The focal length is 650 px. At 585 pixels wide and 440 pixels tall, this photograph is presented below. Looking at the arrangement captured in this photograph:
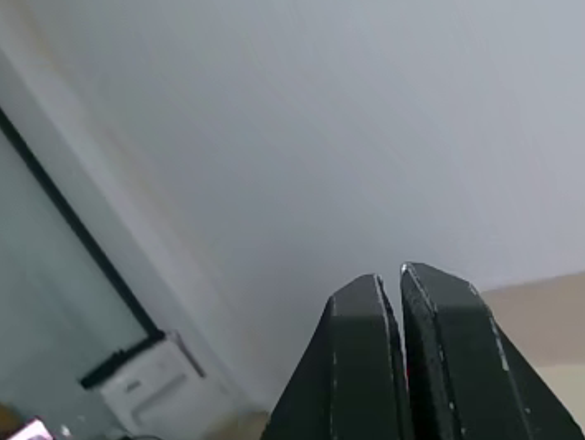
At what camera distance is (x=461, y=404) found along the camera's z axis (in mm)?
64

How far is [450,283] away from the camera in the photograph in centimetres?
8.6

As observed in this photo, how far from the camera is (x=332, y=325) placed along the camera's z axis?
76mm

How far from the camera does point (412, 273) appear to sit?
0.093 m

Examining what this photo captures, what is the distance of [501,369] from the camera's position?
0.224 ft

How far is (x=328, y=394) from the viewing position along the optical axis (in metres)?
0.068

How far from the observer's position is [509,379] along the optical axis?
6.7cm
